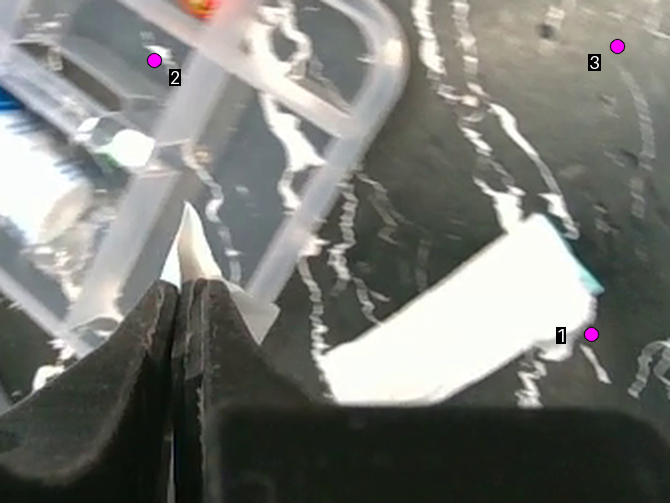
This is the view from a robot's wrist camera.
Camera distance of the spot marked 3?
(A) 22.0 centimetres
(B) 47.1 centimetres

(A) 22.0 centimetres

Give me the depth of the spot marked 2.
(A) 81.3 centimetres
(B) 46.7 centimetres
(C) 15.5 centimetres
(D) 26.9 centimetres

(D) 26.9 centimetres

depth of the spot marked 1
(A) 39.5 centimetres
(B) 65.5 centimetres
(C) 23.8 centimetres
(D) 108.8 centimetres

(C) 23.8 centimetres

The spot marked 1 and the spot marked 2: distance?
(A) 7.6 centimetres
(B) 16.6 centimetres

(B) 16.6 centimetres

